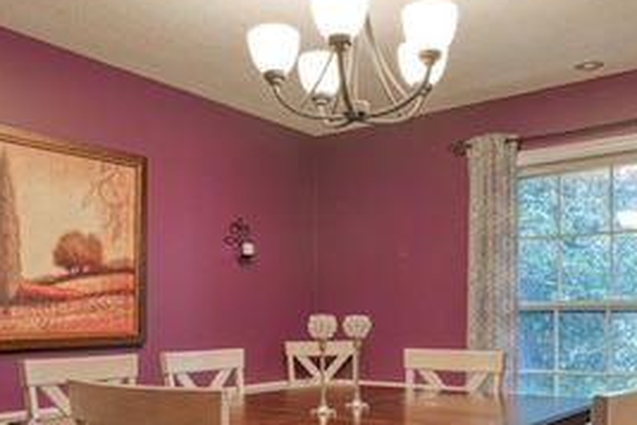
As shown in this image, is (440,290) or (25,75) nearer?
(25,75)

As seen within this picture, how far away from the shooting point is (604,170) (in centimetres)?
365

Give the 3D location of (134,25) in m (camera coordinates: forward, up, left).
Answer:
(3.05, 0.74, 0.75)

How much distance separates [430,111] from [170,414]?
321 centimetres

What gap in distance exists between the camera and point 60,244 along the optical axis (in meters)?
3.16

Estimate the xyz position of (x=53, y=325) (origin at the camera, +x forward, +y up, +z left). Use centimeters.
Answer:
(308, -51, 117)

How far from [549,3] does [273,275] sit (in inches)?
86.7

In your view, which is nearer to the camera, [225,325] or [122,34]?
[122,34]

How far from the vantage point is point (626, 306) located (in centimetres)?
348

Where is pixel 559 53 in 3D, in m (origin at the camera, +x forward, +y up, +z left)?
(3.32, 0.70, -1.10)

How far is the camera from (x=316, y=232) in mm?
4611

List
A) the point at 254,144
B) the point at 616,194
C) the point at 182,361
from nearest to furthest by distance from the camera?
the point at 182,361 → the point at 616,194 → the point at 254,144

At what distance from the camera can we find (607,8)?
9.36ft

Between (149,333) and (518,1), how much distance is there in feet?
7.36

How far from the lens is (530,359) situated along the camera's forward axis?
12.3ft

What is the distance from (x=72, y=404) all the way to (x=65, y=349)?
5.77 ft

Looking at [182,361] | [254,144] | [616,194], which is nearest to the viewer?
[182,361]

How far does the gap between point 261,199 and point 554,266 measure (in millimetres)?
1733

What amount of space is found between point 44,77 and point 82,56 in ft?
0.79

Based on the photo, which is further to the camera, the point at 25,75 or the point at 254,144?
the point at 254,144

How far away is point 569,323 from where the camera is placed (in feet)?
12.0

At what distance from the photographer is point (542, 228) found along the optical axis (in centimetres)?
382

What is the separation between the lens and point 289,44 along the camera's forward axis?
2.13 metres
